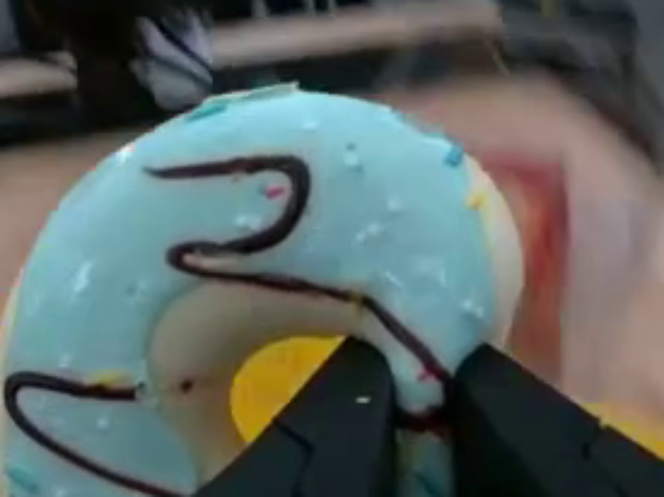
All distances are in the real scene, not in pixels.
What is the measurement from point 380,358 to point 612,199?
45.4cm

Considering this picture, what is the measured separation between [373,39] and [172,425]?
647mm

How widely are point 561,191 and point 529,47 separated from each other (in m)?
0.277

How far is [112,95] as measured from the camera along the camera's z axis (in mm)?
605

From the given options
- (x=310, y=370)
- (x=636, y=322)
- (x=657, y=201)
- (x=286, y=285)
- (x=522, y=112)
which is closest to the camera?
(x=286, y=285)

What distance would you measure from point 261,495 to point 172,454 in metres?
0.046

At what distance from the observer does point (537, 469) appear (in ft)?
0.220

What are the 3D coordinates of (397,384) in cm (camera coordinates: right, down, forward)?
(0.8, 1.6, 9.2)

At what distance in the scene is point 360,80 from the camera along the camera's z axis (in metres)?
0.649

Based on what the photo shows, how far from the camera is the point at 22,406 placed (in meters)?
0.105

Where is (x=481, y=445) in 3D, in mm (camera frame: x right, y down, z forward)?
(15, 20, 80)

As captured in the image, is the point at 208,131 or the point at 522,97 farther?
the point at 522,97

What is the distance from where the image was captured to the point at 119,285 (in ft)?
0.327

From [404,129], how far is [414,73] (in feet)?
1.893

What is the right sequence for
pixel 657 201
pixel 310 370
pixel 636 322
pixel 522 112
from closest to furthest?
1. pixel 310 370
2. pixel 636 322
3. pixel 657 201
4. pixel 522 112

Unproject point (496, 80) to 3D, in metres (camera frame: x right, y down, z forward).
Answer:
(0.141, -0.144, 0.665)

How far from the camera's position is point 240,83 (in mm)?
647

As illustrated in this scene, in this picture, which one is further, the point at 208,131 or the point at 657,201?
the point at 657,201

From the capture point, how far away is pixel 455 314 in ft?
0.301

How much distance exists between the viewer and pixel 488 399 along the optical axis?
0.268 feet

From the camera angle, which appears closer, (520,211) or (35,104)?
(520,211)

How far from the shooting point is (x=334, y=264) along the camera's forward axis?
0.095 metres

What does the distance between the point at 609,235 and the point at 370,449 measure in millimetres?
440
